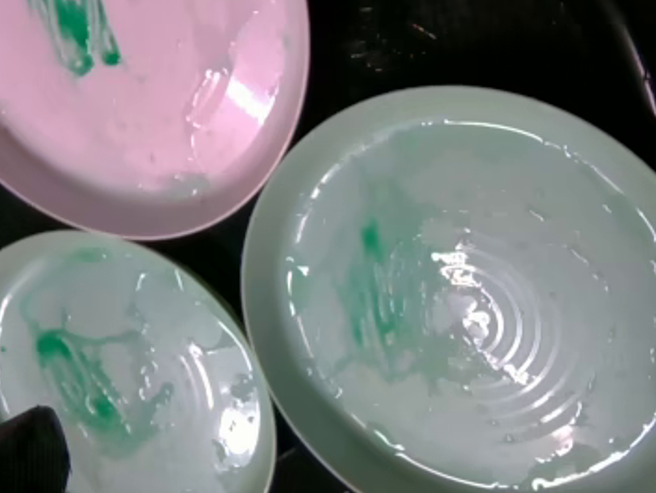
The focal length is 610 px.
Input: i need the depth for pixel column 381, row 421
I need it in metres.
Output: 0.276
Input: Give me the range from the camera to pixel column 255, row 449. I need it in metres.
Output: 0.306
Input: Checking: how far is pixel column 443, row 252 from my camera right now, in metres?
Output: 0.237
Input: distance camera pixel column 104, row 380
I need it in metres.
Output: 0.326
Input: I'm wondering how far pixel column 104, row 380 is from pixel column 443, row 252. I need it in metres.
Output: 0.199
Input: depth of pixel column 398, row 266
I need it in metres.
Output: 0.247
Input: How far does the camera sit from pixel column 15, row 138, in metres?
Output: 0.283
